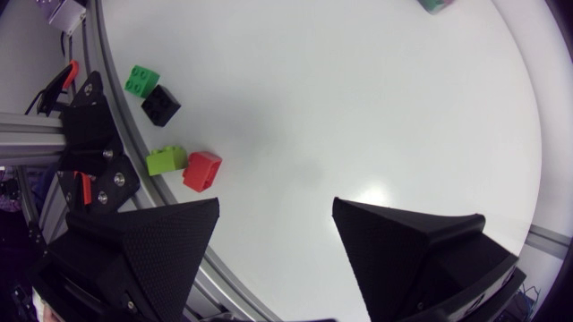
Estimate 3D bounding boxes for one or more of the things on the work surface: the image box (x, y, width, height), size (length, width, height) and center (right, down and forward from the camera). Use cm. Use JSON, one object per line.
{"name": "red toy block", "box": [183, 151, 39, 41], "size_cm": [3.4, 2.4, 3.1], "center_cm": [-7.7, 0.8, 18.0]}
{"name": "black toy block", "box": [141, 85, 40, 42], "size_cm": [3.5, 3.3, 2.1], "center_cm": [-13.0, -5.7, 17.9]}
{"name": "green toy block", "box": [124, 65, 35, 33], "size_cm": [3.7, 3.0, 2.2], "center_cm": [-16.3, -8.8, 17.6]}

